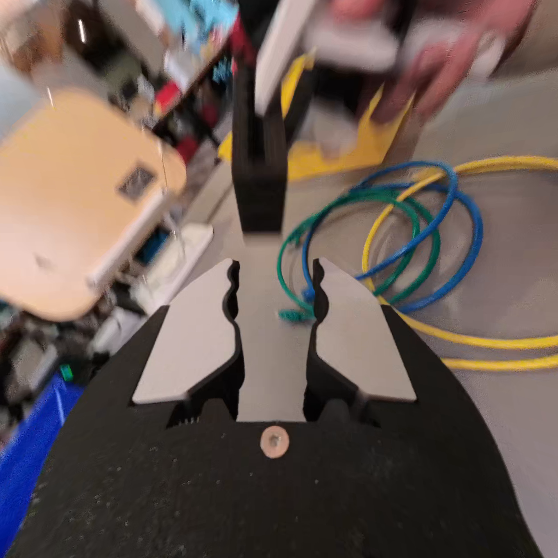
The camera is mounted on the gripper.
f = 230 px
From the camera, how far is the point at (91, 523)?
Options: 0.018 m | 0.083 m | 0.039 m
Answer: 0.039 m
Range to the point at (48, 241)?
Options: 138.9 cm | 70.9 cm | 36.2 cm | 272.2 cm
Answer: 36.2 cm
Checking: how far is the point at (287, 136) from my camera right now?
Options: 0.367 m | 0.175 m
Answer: 0.175 m
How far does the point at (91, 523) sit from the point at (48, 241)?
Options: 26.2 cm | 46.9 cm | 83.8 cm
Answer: 46.9 cm
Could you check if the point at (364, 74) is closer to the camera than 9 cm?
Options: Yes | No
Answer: No
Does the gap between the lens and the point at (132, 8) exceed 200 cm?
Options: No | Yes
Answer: Yes
